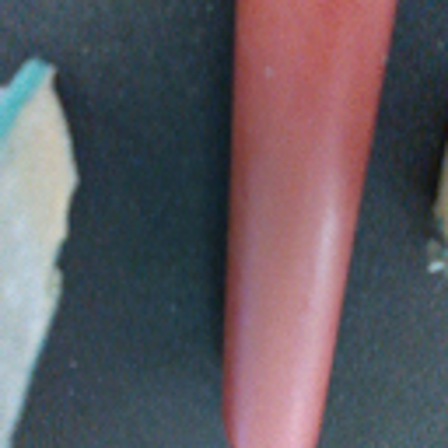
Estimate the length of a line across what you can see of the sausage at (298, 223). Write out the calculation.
Actual size ≈ 2.2 cm
Edge pixels: (228, 221), (354, 225)
Size in pixels = √((354 − 228)² + (225 − 221)²) = 126 px
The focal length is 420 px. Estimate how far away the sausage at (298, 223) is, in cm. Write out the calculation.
Depth = focal length × actual size ÷ size in pixels = 420 × 2.2 ÷ 126 = 7.3 cm
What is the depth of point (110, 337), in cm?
10.7
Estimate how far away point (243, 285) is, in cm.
8.1
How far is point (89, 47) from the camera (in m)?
0.078
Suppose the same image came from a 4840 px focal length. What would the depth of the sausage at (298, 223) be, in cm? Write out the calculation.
Depth = focal length × actual size ÷ size in pixels = 4840 × 2.2 ÷ 126 = 84.5 cm
